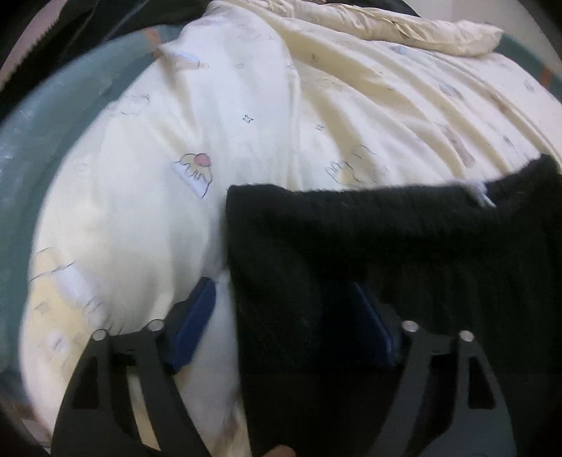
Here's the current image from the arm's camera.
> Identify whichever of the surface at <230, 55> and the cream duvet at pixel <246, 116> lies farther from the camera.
The surface at <230, 55>.
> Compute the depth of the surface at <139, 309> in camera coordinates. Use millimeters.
78 millimeters.
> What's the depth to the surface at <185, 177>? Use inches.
4.3 inches.
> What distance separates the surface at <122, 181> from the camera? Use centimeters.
8.8 centimeters.
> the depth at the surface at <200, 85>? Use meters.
0.135 meters.
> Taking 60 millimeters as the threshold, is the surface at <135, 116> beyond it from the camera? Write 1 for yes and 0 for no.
1
